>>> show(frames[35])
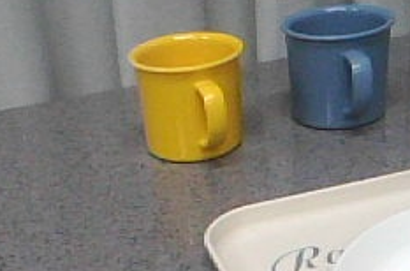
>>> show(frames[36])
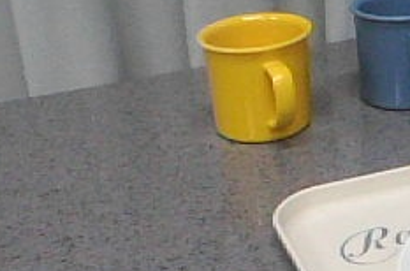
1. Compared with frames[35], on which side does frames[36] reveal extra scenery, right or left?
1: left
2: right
1: left
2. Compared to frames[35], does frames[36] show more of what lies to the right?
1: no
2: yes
1: no
